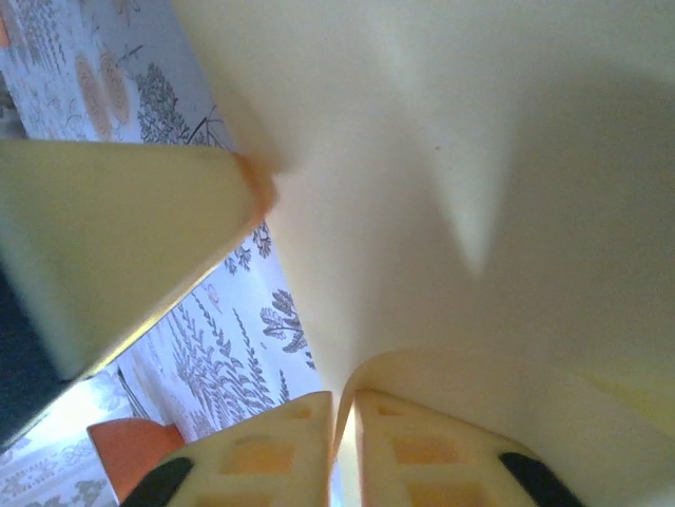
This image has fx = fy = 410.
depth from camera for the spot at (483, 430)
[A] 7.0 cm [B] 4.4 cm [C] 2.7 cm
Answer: [A] 7.0 cm
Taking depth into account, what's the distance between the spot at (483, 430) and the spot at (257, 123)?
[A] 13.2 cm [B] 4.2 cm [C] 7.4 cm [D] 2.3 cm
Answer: [C] 7.4 cm
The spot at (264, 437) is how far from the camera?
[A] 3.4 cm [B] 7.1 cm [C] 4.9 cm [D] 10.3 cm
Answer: [B] 7.1 cm
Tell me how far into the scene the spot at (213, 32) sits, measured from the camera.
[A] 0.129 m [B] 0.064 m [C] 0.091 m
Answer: [C] 0.091 m
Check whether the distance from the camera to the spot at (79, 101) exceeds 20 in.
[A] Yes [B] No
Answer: [B] No
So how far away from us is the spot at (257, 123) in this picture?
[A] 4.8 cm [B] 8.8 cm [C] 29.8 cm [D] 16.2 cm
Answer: [B] 8.8 cm
